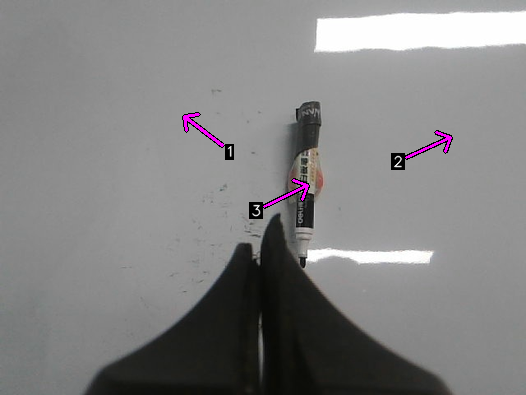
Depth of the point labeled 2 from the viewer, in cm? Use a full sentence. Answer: The depth of the point labeled 2 is 35.9 centimeters.
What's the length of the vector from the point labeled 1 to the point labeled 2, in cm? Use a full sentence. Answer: Going straight from the point labeled 1 to the point labeled 2 covers 23.9 centimeters.
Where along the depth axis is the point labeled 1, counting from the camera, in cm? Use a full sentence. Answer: Judging by eye, the point labeled 1 is 36.7 centimeters from the camera.
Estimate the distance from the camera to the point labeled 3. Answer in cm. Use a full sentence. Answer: The point labeled 3 has a depth from the camera of 32.4 centimeters.
